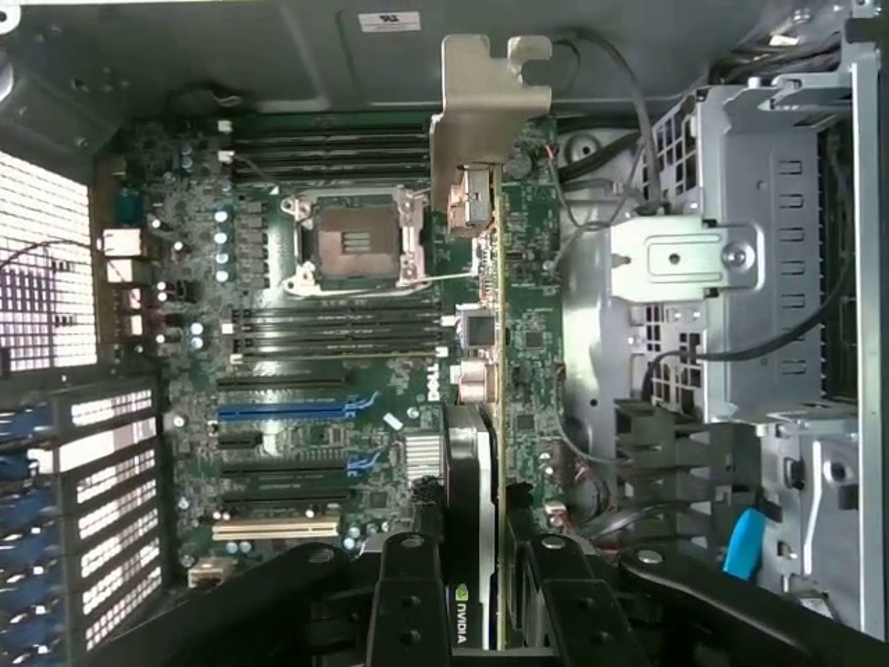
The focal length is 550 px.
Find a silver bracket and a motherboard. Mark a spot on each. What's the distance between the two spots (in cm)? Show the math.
Silver bracket: pixel (668, 257), depth ≈ 30.8 cm
Motherboard: pixel (320, 309), depth ≈ 38.2 cm
Gap in the image plane ≈ 21.4 cm
Depth gap = 38.2 - 30.8 = 7.4 cm
Distance = sqrt(gap in the image plane^2 + depth gap^2) = sqrt(21.4^2 + 7.4^2) = 22.6 cm
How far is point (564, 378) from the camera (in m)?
0.39
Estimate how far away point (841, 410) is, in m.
0.27
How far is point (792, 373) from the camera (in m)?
0.31
